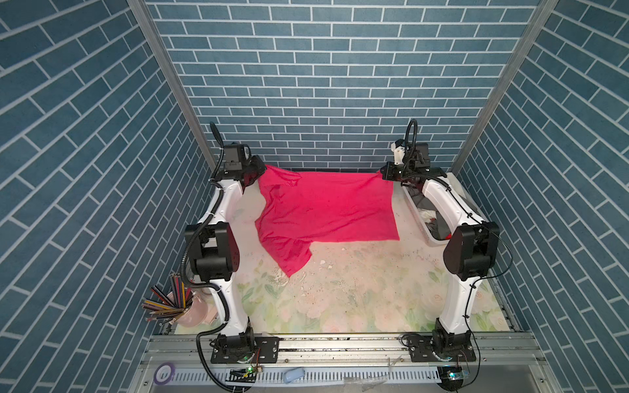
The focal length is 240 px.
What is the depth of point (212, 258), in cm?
54.5
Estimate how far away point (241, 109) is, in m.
0.979
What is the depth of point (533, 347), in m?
0.778
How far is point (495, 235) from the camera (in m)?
0.514
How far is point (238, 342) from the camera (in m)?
0.655
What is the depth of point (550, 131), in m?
0.710
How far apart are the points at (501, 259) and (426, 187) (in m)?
0.529
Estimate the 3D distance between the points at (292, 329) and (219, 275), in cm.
36.3
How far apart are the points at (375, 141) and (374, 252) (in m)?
0.498
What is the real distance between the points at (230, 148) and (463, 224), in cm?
66.6
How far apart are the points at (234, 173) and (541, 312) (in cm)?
103.3
